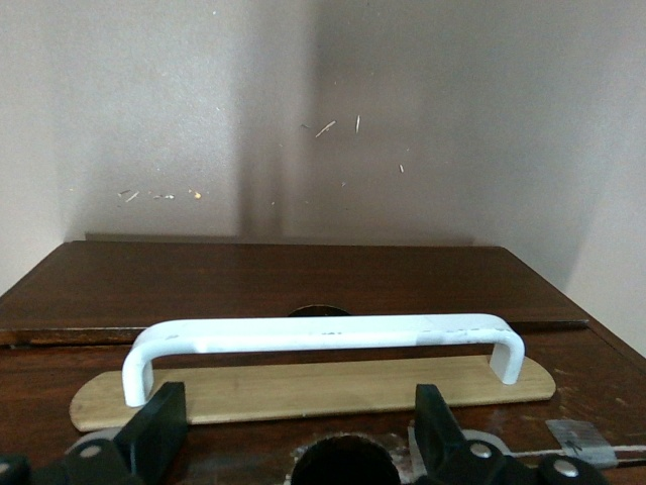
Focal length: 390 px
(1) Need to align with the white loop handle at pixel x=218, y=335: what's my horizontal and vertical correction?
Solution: Left: 30 millimetres, up: 31 millimetres
